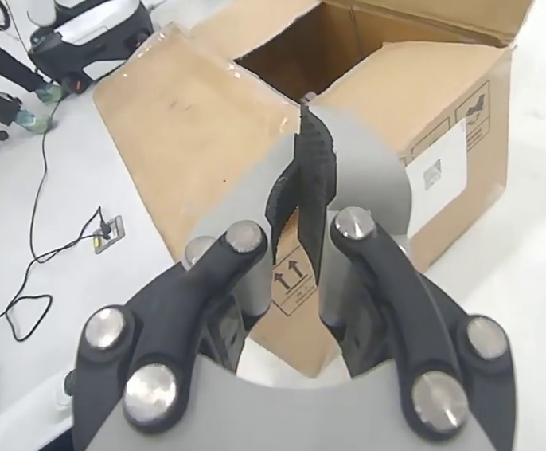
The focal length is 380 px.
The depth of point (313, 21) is 35.2 centimetres.
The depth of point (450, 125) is 22.0 centimetres.
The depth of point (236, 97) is 26.8 centimetres.
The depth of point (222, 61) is 29.9 centimetres.
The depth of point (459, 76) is 21.4 centimetres.
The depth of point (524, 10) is 19.6 centimetres.
